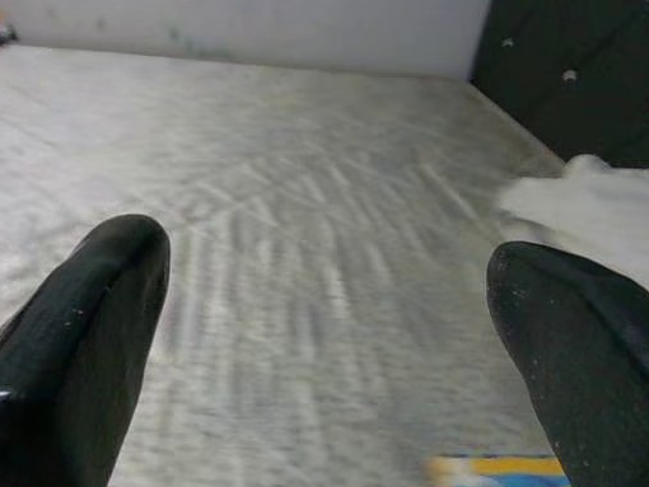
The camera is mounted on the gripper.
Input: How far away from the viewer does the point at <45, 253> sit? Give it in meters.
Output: about 0.655 m
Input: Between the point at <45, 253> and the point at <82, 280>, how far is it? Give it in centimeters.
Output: about 66.8 cm
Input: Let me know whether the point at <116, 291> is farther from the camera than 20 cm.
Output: no
